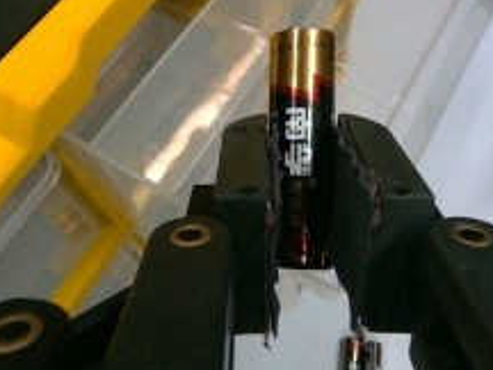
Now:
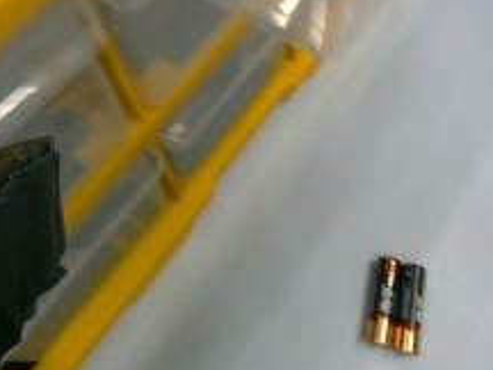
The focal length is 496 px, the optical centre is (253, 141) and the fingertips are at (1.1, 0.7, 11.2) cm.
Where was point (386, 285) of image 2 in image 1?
[352, 361]
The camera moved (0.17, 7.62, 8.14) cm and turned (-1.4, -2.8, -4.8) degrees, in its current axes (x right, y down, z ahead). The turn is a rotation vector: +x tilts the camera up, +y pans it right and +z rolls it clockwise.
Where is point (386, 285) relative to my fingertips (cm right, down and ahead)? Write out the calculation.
In image 1: (352, 361)
Lens distortion: small
Without the rotation = (352, 361) rotated by (1.4, 2.8, 4.8) degrees = (358, 357)
Disparity in y = 357 - 285 = 72 px
Pixels from centre = 357 - 141 = 216 px
Depth = (focal length * move down - pixels from centre * move ahead) / disparity = (496 * 7.62 - 216 * 8.14) / 72 = (3779.52 - 1758.24) / 72 = 2021.28 / 72 = 28.1 cm
Right of the camera = (x - centre x) * depth / focal length = (386 - 253) * 28.1 / 496 = 7.5 cm
Down from the camera = (y - centre y) * depth / focal length = (285 - 141) * 28.1 / 496 = 8.2 cm
Offset = (right, down, depth) - fingertips = (7.5, 8.2, 28.1) - (1.1, 0.7, 11.2) = (6.4, 7.5, 16.9) cm
Between the fingers? no
